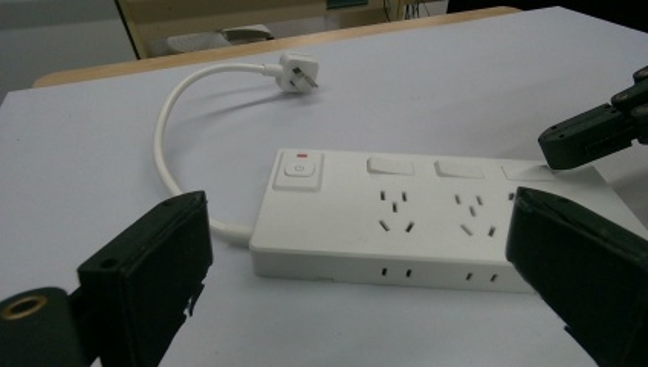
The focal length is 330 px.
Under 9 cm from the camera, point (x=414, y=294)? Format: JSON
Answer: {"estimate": false}
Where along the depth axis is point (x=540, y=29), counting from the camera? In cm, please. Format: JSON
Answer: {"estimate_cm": 49.1}
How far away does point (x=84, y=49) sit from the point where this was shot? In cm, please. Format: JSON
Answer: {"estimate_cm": 115.6}
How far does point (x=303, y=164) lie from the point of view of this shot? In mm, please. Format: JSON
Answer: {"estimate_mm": 211}
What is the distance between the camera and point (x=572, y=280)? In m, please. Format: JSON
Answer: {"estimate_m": 0.073}
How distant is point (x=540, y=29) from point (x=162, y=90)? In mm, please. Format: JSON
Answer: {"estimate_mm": 531}
